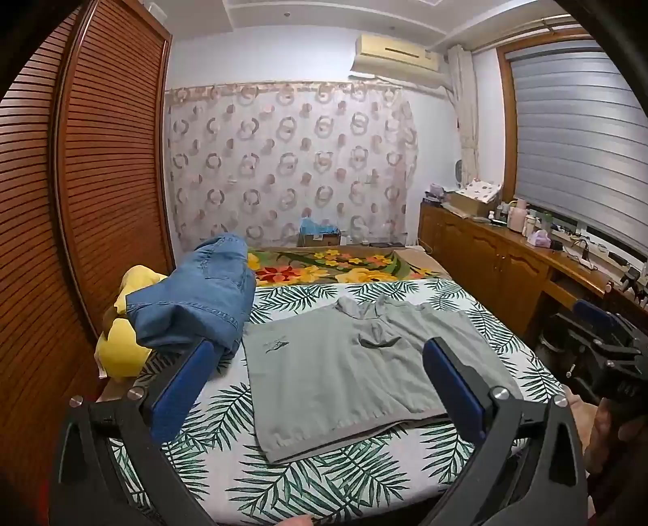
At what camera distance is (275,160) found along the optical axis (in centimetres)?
211.8

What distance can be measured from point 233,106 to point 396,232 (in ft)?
6.68

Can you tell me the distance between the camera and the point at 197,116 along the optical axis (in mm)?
1816

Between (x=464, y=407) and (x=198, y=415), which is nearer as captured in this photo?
(x=464, y=407)

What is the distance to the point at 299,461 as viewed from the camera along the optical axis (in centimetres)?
22.4

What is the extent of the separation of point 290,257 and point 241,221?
3.292ft

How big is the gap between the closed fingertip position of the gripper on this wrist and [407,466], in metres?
0.23

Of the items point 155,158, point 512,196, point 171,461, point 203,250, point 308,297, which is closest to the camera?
point 171,461

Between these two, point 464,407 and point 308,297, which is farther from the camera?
point 308,297

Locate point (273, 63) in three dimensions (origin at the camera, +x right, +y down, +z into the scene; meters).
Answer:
(-0.409, -1.965, 1.728)

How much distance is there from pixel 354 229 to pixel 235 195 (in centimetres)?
119.4

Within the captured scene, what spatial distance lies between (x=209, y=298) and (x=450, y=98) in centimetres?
299.6

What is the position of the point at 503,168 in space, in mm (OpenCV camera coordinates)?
(1669, -932, 1641)

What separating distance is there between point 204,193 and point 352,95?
1695mm

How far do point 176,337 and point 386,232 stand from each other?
2.40 meters

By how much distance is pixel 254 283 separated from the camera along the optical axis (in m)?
0.56

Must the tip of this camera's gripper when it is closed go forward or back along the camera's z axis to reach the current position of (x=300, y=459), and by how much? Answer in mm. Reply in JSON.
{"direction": "forward", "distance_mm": 95}

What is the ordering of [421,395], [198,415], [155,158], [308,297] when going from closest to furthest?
[198,415] < [421,395] < [308,297] < [155,158]

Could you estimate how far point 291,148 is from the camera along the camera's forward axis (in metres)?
2.10

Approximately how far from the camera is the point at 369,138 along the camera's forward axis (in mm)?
2117

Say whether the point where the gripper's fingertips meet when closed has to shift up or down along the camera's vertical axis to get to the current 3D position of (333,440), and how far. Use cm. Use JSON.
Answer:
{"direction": "down", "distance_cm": 16.4}

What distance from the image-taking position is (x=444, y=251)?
2.10 m

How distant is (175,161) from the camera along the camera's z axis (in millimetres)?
1943

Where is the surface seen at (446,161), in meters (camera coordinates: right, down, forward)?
(1.400, -1.195, 2.250)

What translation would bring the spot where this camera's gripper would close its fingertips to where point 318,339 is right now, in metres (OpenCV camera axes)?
(0.003, 0.086, 0.305)

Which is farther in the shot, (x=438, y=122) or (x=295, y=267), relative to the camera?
(x=438, y=122)

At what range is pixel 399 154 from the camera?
86.02 inches
